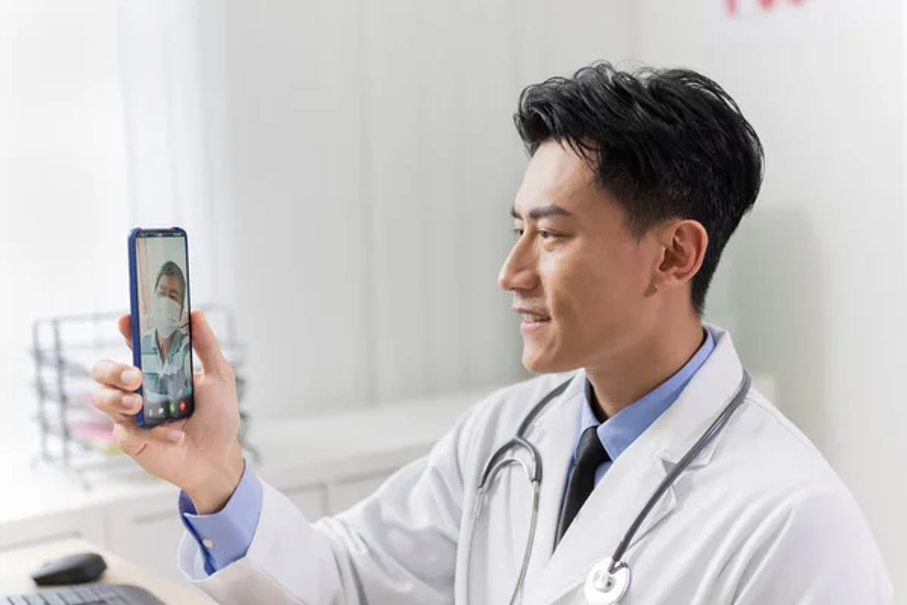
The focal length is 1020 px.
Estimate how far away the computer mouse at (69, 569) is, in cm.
125.1
